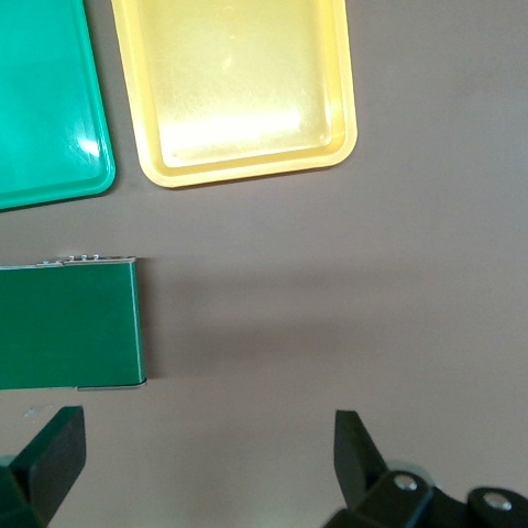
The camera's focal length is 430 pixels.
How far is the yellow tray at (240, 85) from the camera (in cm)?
50.5
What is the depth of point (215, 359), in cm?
57.9
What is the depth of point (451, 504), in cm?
10.4
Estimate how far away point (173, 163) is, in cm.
53.5
